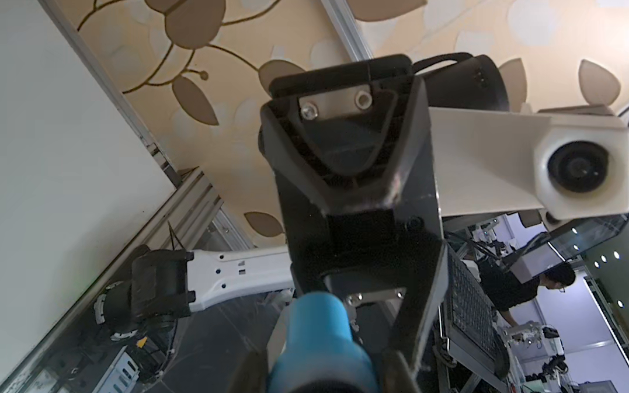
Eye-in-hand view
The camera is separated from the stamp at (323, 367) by 3.2 inches.
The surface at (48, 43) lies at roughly 23.2 inches from the camera.
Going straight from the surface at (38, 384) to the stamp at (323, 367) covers 20.6 inches.
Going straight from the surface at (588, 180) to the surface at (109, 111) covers 26.9 inches.
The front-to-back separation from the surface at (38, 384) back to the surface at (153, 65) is 9.6 inches.
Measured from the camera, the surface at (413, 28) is 22.9 inches away.
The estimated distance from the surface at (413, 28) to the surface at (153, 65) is 18.6 inches.
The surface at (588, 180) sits 6.6 inches from the camera.
